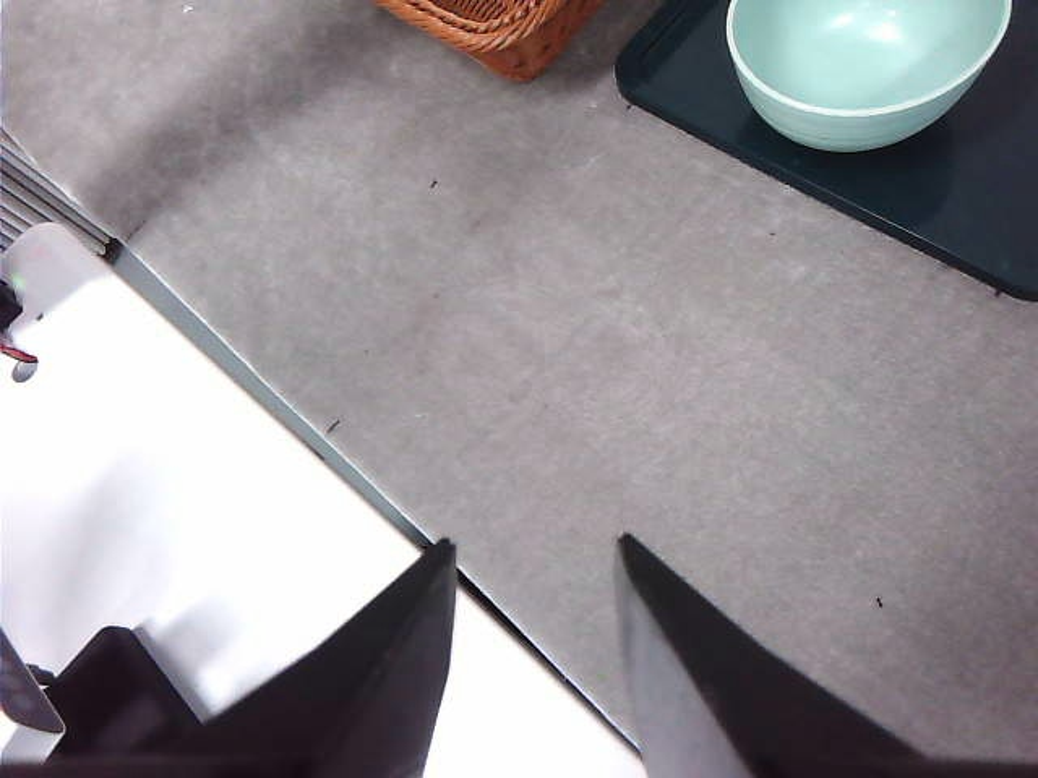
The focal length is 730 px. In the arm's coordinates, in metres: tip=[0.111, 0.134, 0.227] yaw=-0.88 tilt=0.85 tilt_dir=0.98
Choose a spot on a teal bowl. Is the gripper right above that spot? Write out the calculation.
Teal bowl: pixel (840, 73)
Spot straight below the gripper: (681, 664)
Offset right in the picture ≈ 0.106 m
Offset up in the picture ≈ 0.291 m
Picture right, in the arm's axes = (cos(yaw), sin(yaw)) = (cos(-0.88), sin(-0.88)) = (0.637, -0.771)
Picture up, in the arm's axes = (-sin(yaw), cos(yaw)) = (0.771, 0.637)
Move = offset right × picture right + offset up × picture up = 0.106 × (0.637, -0.771) + 0.291 × (0.771, 0.637) = (0.292, 0.104) m
Goal = tip + move = (0.111, 0.134) + (0.292, 0.104) = (0.403, 0.238) m
Distance to move = √(0.292² + 0.104²) = 0.310 m
Lined up (within 0.02 m)? 0.310 ≥ 0.02, so no
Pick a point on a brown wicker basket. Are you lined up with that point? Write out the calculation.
Brown wicker basket: pixel (513, 36)
Spot straight below the gripper: (681, 664)
Offset right in the picture ≈ -0.056 m
Offset up in the picture ≈ 0.303 m
Picture right, in the arm's axes = (cos(yaw), sin(yaw)) = (cos(-0.88), sin(-0.88)) = (0.637, -0.771)
Picture up, in the arm's axes = (-sin(yaw), cos(yaw)) = (0.771, 0.637)
Move = offset right × picture right + offset up × picture up = -0.056 × (0.637, -0.771) + 0.303 × (0.771, 0.637) = (0.198, 0.236) m
Goal = tip + move = (0.111, 0.134) + (0.198, 0.236) = (0.309, 0.370) m
Distance to move = √(0.198² + 0.236²) = 0.308 m
Lined up (within 0.02 m)? 0.308 ≥ 0.02, so no
